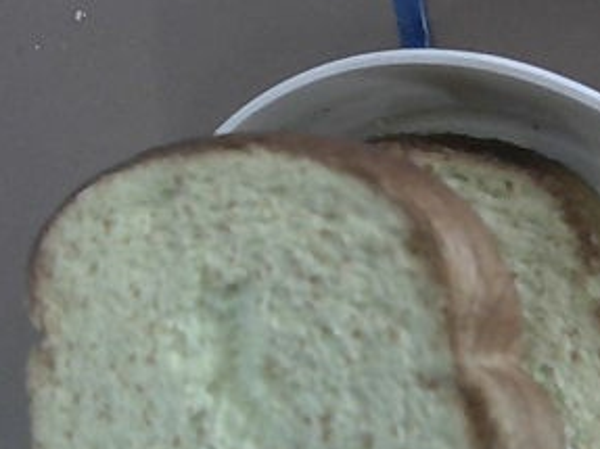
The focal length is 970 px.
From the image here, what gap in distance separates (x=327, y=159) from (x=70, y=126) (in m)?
0.22

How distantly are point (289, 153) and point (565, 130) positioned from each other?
0.10 m

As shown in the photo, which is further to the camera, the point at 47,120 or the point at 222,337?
the point at 47,120

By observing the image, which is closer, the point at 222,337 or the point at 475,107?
the point at 222,337

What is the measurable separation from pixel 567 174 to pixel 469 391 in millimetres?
99

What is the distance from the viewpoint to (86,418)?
15.0 cm

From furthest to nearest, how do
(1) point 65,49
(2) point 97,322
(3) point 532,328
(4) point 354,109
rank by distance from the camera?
(1) point 65,49
(4) point 354,109
(3) point 532,328
(2) point 97,322

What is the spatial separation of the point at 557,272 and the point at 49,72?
20.1 centimetres

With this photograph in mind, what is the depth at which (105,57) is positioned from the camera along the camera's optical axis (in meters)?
0.31

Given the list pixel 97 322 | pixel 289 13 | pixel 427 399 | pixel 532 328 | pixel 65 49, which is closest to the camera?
pixel 427 399

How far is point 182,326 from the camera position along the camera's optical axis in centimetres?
13.8

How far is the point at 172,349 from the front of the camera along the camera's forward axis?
13.9 cm

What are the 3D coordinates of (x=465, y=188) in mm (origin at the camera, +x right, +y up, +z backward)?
(36, 8, -207)

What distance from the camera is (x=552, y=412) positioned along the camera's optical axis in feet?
0.42

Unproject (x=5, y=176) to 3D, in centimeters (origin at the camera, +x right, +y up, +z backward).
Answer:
(-10.5, 1.8, -35.8)

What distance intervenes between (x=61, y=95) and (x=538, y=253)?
7.47 inches

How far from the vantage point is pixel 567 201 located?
19.7cm

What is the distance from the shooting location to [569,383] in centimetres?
20.0

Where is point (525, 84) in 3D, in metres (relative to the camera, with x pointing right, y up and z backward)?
(0.047, 0.029, -0.198)

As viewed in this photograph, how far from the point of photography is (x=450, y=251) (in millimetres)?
122

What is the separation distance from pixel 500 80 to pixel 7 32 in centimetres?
20.5

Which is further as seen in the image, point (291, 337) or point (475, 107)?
point (475, 107)

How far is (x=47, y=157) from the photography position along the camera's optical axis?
1.119 feet
